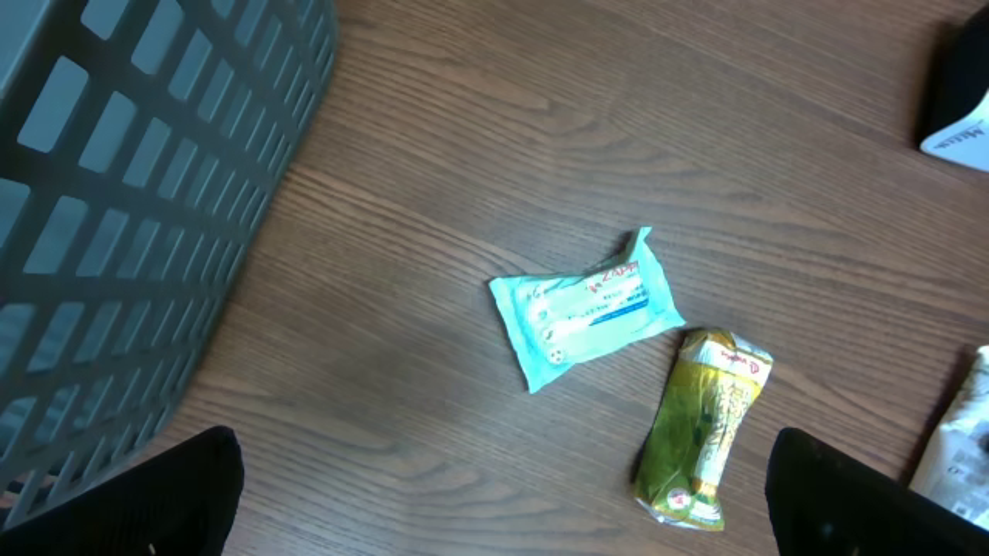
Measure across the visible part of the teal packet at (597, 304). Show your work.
True size: about 12.4 cm
Edge pixels: (509, 338), (665, 279)
Size in pixels = sqrt((665 - 509)^2 + (338 - 279)^2) = 167 px
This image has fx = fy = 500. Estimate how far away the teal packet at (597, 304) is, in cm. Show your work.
Distance = focal length * true size / size in pixels = 500 * 12.4 / 167 = 37.1 cm
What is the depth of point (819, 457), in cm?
7.7
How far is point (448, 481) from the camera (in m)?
0.37
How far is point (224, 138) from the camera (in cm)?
24.2
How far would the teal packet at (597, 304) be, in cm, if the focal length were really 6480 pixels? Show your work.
Distance = focal length * true size / size in pixels = 6480 * 12.4 / 167 = 481.1 cm
